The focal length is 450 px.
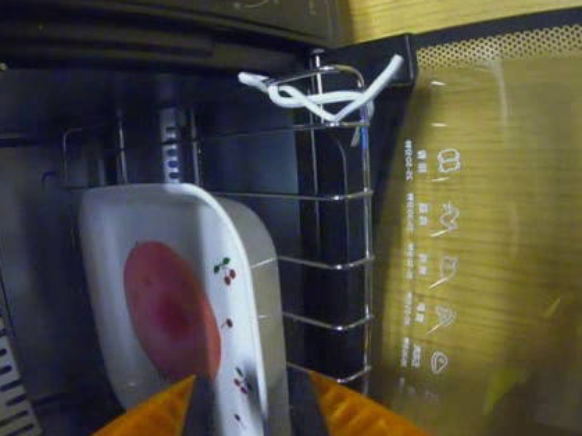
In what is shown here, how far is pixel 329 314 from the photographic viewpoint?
171 millimetres

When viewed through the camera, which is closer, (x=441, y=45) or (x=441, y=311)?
(x=441, y=45)

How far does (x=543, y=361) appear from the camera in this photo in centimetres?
15.0

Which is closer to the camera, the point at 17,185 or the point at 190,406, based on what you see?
the point at 190,406

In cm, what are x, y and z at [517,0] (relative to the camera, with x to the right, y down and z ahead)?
(8.7, -9.1, 13.6)

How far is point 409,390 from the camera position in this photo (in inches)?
7.52

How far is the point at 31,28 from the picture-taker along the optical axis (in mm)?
95

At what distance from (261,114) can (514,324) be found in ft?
0.487

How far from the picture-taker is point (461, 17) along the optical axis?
0.501ft

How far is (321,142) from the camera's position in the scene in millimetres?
161

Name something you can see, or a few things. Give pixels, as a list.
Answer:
- toaster oven (100,140)
- wire rack (321,238)

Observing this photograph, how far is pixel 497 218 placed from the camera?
15.6 centimetres

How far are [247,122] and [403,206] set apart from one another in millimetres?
85

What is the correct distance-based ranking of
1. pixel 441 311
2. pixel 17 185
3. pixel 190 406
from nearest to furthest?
pixel 190 406
pixel 441 311
pixel 17 185

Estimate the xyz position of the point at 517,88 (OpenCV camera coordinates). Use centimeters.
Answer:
(8.1, -5.1, 14.1)

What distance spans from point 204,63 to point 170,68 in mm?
12

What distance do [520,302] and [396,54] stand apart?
0.111 metres

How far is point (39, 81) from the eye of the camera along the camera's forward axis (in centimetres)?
12.3
